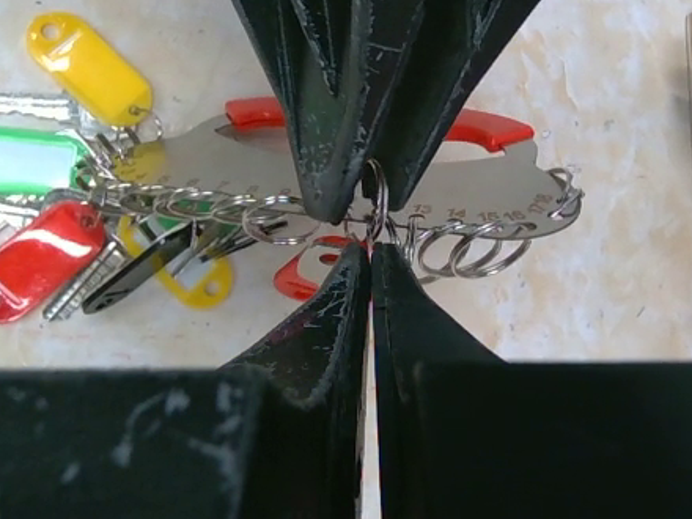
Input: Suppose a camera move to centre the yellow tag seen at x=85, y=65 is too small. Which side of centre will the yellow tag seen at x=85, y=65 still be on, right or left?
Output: left
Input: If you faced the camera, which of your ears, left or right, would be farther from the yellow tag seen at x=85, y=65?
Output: left
